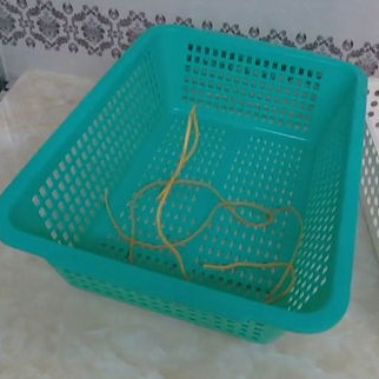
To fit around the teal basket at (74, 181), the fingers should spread 26 cm.
